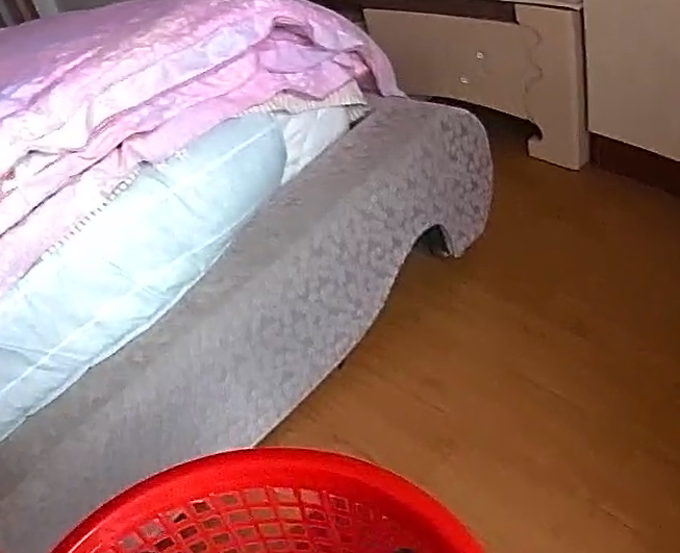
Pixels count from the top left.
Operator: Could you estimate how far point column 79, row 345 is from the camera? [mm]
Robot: 788 millimetres
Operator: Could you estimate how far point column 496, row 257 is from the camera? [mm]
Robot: 1222 millimetres
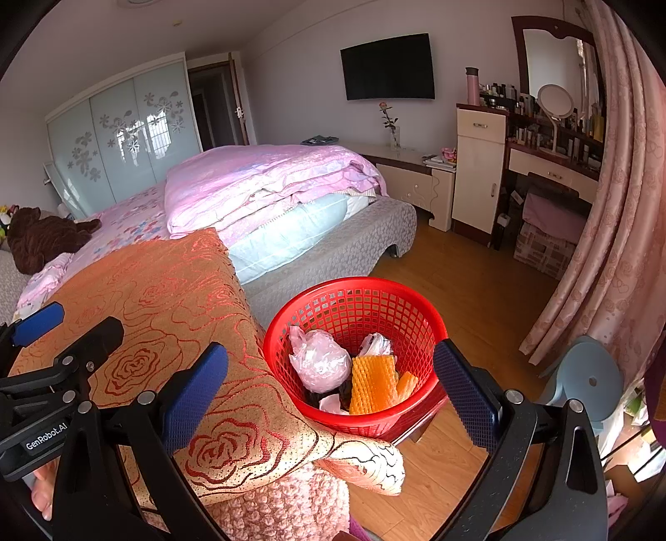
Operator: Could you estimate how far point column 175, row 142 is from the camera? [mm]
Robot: 2789 millimetres
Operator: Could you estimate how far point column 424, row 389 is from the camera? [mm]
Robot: 211 millimetres
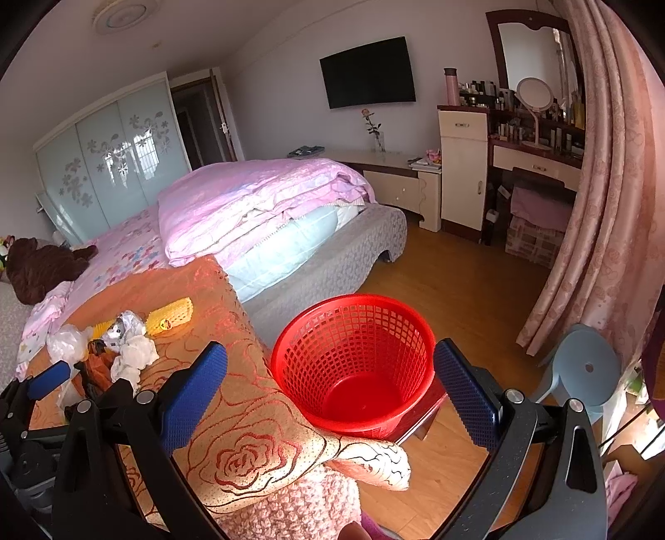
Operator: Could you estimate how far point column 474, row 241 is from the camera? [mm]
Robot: 1382 millimetres
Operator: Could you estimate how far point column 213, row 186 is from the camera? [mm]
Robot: 1101 millimetres
